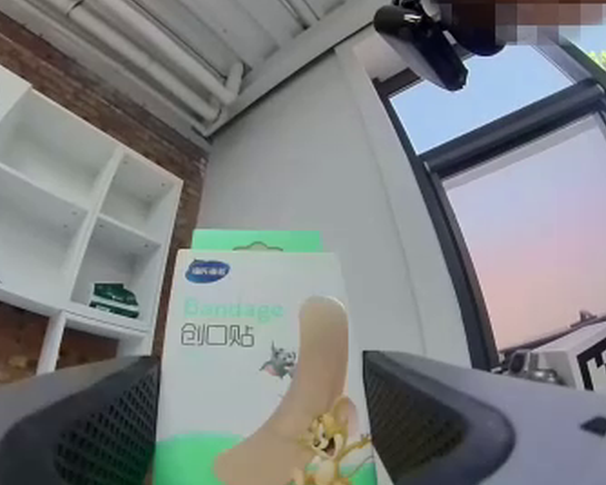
Out of point (494, 166) and point (180, 304), the one further from the camera is point (494, 166).
The distance from the camera to point (352, 189) exceeds that to point (229, 300) by 947 mm.
distance from point (180, 304) to point (352, 189) is roughly 1006 mm
The segment joining point (494, 166) and point (229, 300) has a length of 1354 mm.
The distance of point (142, 373) from point (392, 98) is about 1795 mm.
Of point (142, 373) and point (276, 186), the camera is farther from point (276, 186).
Point (392, 98) is at a depth of 1508 mm.
